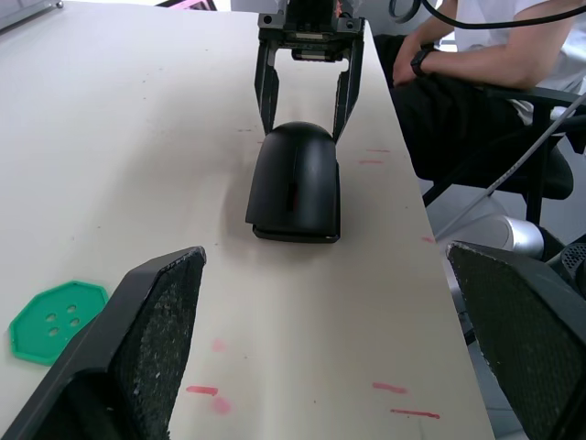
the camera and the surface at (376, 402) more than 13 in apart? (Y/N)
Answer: N
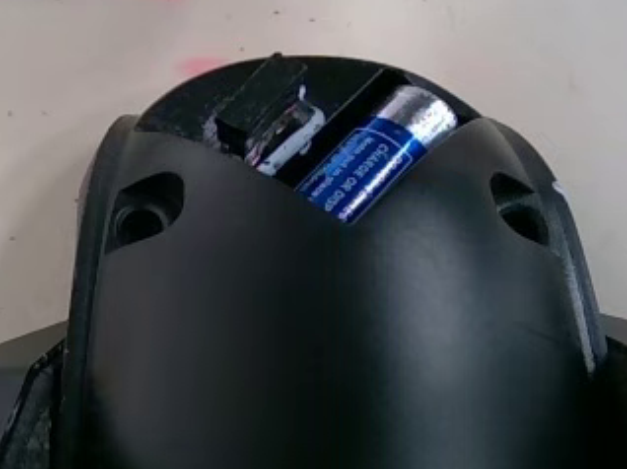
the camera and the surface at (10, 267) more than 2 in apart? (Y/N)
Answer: Y
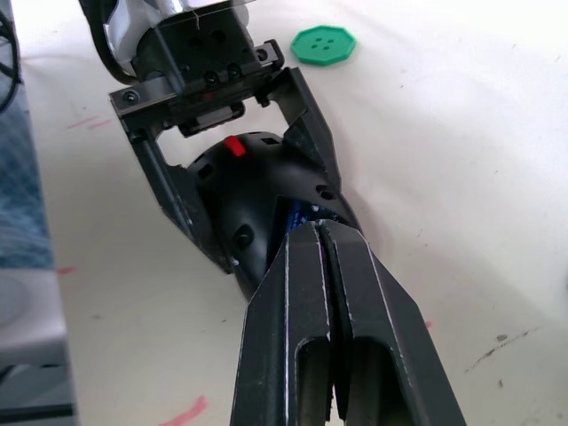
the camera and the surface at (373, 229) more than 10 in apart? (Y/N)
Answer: N
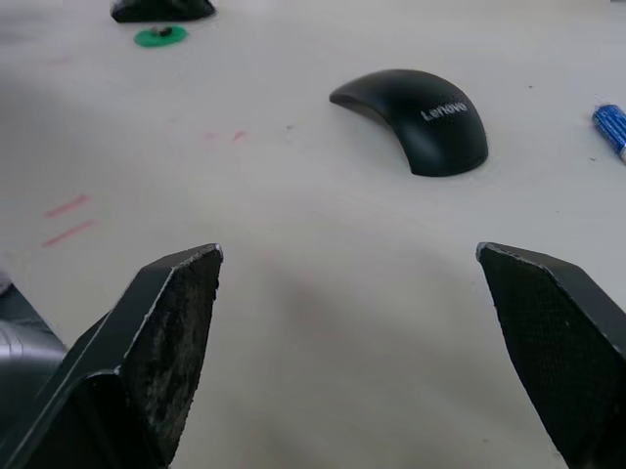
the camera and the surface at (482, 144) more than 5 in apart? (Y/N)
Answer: Y
